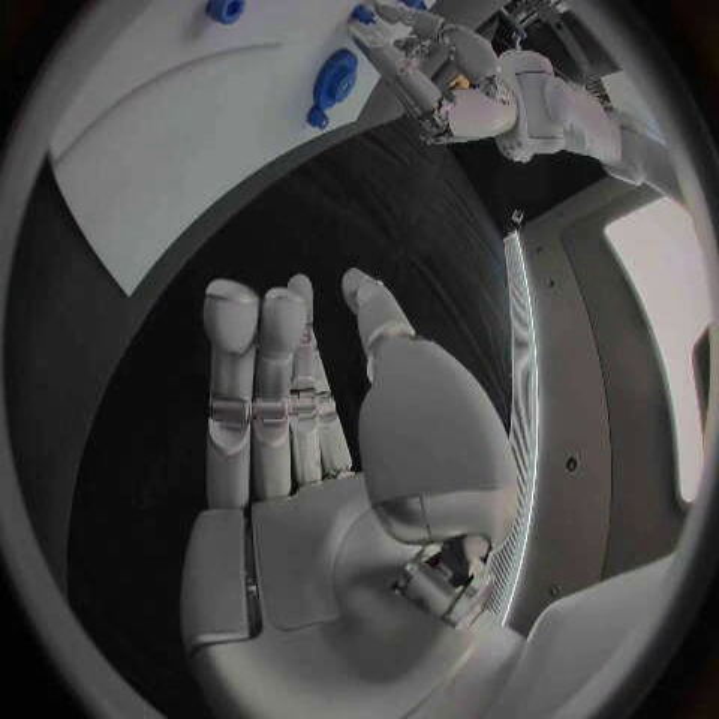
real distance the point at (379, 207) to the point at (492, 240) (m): 1.78
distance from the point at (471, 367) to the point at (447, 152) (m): 2.06
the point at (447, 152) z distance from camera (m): 1.67
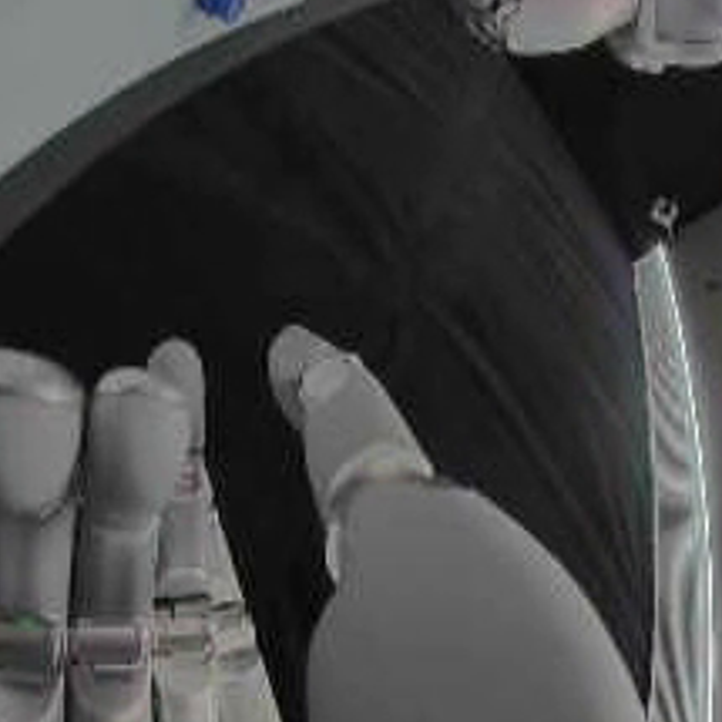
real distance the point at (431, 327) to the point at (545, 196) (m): 1.19
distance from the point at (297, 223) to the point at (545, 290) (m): 1.00
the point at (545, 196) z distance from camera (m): 1.89
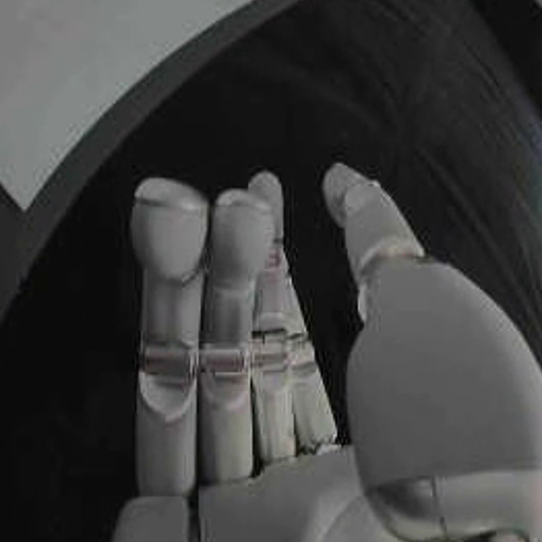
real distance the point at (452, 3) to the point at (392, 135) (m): 1.48
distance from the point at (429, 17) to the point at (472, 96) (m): 0.43
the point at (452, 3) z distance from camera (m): 1.31
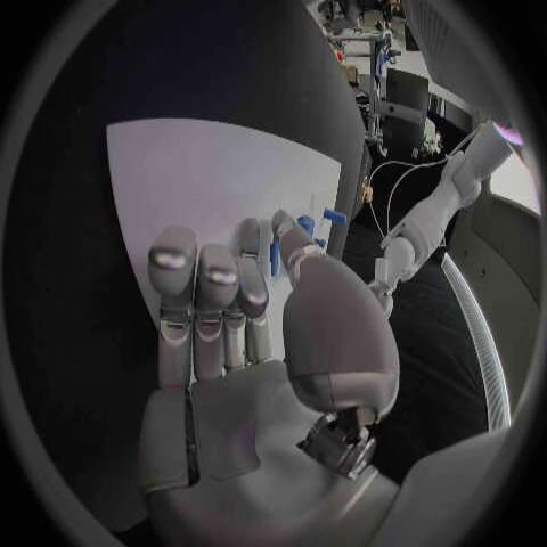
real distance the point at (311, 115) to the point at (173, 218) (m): 0.20
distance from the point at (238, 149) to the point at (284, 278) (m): 0.15
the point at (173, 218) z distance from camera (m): 0.08
